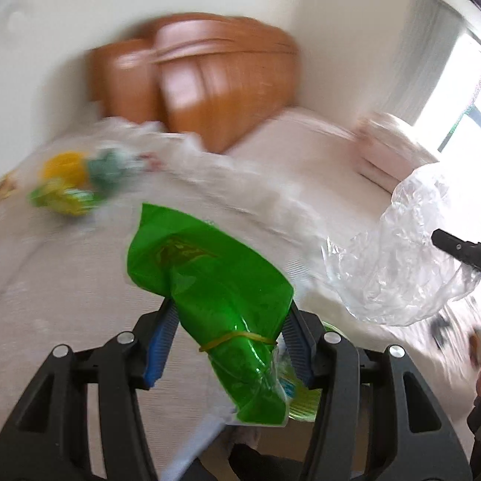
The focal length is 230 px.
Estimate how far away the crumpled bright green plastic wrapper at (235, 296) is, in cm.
10.5
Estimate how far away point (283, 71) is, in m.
1.04
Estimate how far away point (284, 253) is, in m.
0.30
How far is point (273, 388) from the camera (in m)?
0.08
